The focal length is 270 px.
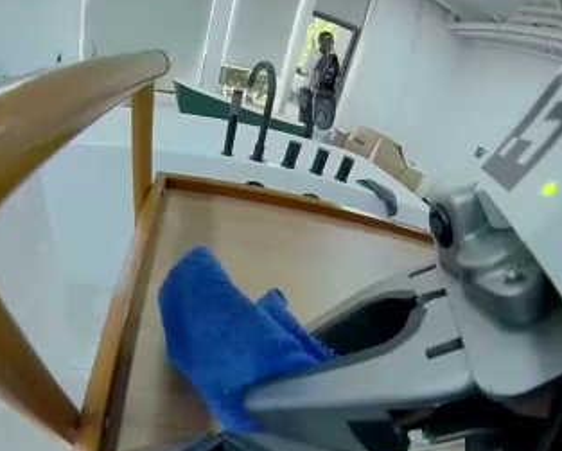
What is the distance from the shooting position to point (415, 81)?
3.94 m

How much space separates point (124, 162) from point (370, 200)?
84.5cm

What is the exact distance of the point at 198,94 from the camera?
2197 mm

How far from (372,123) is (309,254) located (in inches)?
172.28

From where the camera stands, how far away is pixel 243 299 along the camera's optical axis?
0.12m

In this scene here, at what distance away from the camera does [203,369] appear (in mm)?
111

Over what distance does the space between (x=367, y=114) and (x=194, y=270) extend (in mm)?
4474

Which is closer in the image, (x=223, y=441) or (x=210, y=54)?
(x=223, y=441)

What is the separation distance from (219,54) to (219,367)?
404.0cm

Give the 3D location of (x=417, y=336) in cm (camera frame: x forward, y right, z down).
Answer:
(8.7, 4.9, 3.5)

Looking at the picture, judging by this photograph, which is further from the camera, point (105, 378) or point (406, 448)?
point (105, 378)

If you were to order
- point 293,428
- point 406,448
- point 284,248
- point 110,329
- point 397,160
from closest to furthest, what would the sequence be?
1. point 406,448
2. point 293,428
3. point 110,329
4. point 284,248
5. point 397,160

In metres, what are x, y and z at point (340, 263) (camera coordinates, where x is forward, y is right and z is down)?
(0.287, 0.062, 0.038)

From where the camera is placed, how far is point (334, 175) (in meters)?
1.05

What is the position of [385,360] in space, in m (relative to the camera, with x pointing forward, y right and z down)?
(0.085, 0.037, 0.044)

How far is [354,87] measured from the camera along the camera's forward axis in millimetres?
3855

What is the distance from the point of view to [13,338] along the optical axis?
1.84 inches

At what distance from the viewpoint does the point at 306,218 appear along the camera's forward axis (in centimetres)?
34.1

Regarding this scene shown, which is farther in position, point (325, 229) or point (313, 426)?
point (325, 229)

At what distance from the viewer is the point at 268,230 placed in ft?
0.95

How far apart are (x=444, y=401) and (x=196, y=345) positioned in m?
0.10

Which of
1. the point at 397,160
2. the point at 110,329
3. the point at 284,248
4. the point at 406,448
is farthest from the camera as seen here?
the point at 397,160

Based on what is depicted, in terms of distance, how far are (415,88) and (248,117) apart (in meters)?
3.00
